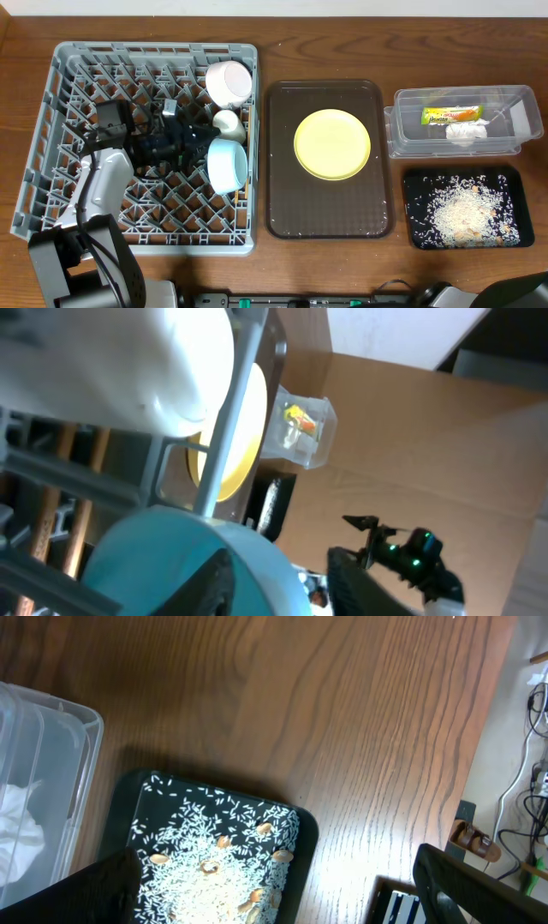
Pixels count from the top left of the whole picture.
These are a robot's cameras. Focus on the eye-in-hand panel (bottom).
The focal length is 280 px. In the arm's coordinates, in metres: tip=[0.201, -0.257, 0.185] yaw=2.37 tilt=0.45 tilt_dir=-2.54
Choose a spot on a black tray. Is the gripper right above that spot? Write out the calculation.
Black tray: pixel (128, 800)
Going straight down, the gripper lands at: (255, 803)
Offset right in the image ~ -0.127 m
Offset up in the image ~ 0.004 m
Image right, in the arm's axes = (cos(yaw), sin(yaw)) = (cos(2.37), sin(2.37)) = (-0.717, 0.697)
Image up, in the arm's axes = (-sin(yaw), cos(yaw)) = (-0.697, -0.717)
Move = offset right * image right + offset up * image up = -0.127 * (-0.717, 0.697) + 0.004 * (-0.697, -0.717) = (0.088, -0.091) m
Goal = tip + move = (0.201, -0.257) + (0.088, -0.091) = (0.289, -0.348) m
Distance to move = sqrt(0.088**2 + (-0.091)**2) = 0.127 m
Lined up (within 0.02 m)? 0.127 >= 0.02, so no
